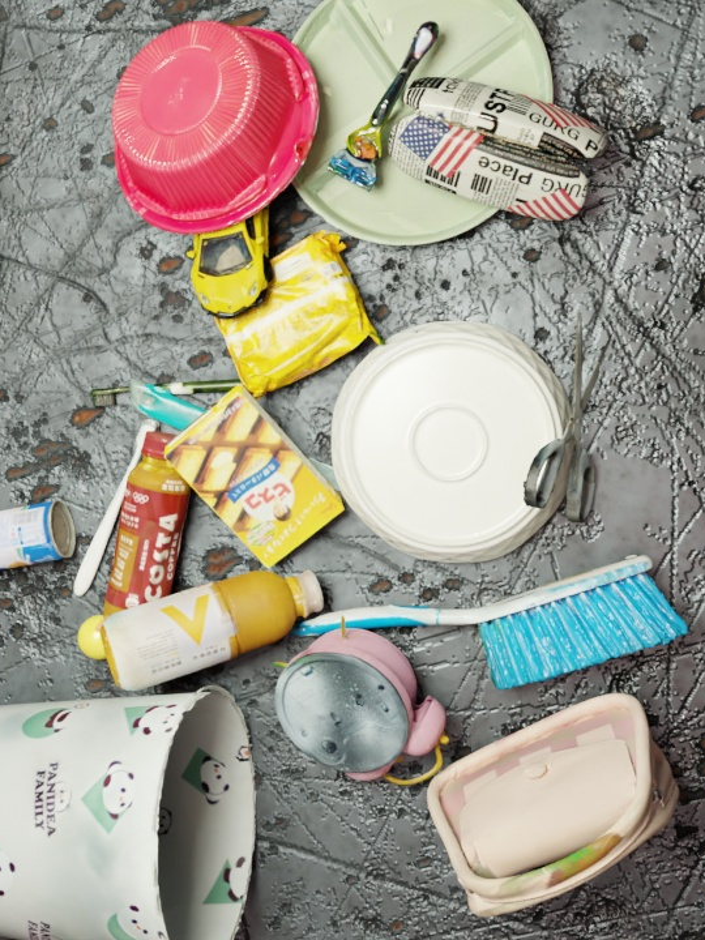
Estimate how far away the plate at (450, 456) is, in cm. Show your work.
Opposite edges: (449, 321), (449, 562)
Real size across the line of sight ≈ 20.1 cm
Size in the image = 562 − 321 = 241 px
Focal length ≈ 1200 px
Distance = focal length × real size ÷ size in the image = 1200 × 20.1 ÷ 241 = 100.1 cm
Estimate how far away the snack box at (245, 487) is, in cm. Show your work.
Opposite edges: (198, 417), (310, 538)
Real size across the line of sight ≈ 14.1 cm
Size in the image = √((310 − 198)² + (538 − 417)²) = 165 px
Distance = focal length × real size ÷ size in the image = 1200 × 14.1 ÷ 165 = 102.5 cm
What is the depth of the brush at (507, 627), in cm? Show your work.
Opposite edges: (295, 635), (650, 570)
Real size across the line of sight ≈ 30.2 cm
Size in the image = √((650 − 295)² + (635 − 570)²) = 361 px
Distance = focal length × real size ÷ size in the image = 1200 × 30.2 ÷ 361 = 100.4 cm
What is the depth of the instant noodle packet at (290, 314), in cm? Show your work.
Opposite edges: (227, 350), (356, 286)
Real size across the line of sight ≈ 12.3 cm
Size in the image = √((356 − 227)² + (350 − 286)²) = 144 px
Distance = focal length × real size ÷ size in the image = 1200 × 12.3 ÷ 144 = 102.5 cm
